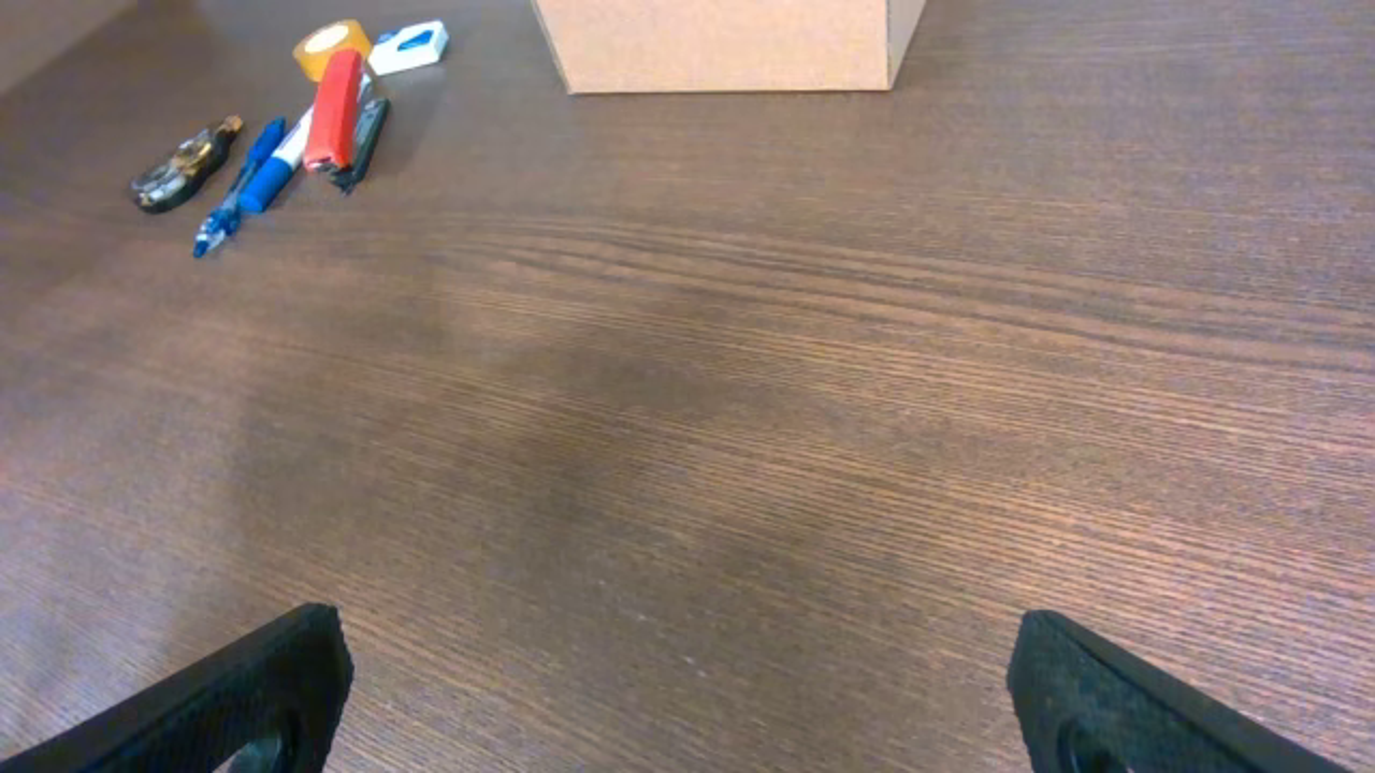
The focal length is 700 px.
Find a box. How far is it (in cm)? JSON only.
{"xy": [628, 44], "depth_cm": 37.9}
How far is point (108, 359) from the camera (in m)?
0.381
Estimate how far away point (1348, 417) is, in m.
0.199
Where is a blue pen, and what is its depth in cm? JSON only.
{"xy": [222, 224], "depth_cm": 42.4}
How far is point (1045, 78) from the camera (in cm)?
32.2
